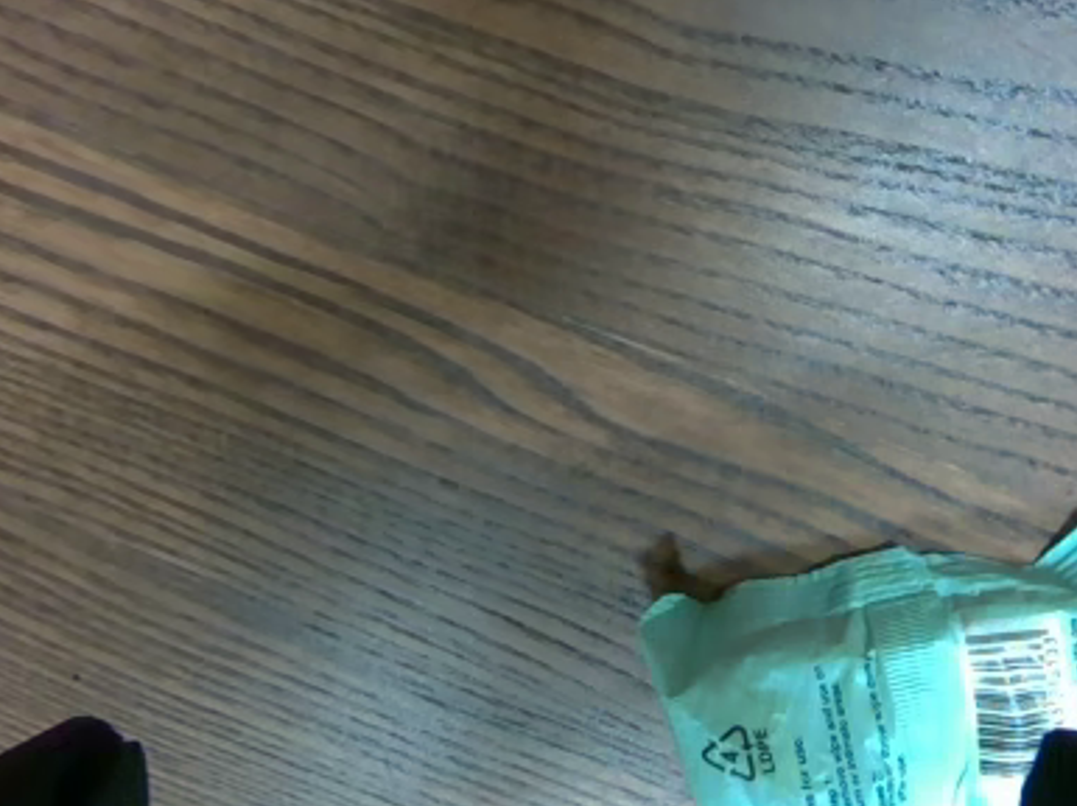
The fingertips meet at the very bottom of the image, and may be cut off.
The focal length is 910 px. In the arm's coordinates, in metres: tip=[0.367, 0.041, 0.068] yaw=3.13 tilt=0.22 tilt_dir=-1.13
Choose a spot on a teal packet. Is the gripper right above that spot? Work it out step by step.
Teal packet: pixel (871, 684)
Going straight down, the gripper lands at: (599, 534)
Offset right in the picture ~ 0.045 m
Offset up in the picture ~ -0.015 m
Picture right, in the arm's axes = (cos(yaw), sin(yaw)) = (cos(3.13), sin(3.13)) = (-1.000, 0.012)
Picture up, in the arm's axes = (-sin(yaw), cos(yaw)) = (-0.012, -1.000)
Move = offset right * picture right + offset up * picture up = 0.045 * (-1.000, 0.012) + (-0.015) * (-0.012, -1.000) = (-0.045, 0.016) m
New position = tip + move = (0.367, 0.041) + (-0.045, 0.016) = (0.322, 0.057) m
Length of the move = sqrt((-0.045)**2 + 0.016**2) = 0.048 m
Lined up (within 0.02 m)? 0.048 >= 0.02, so no
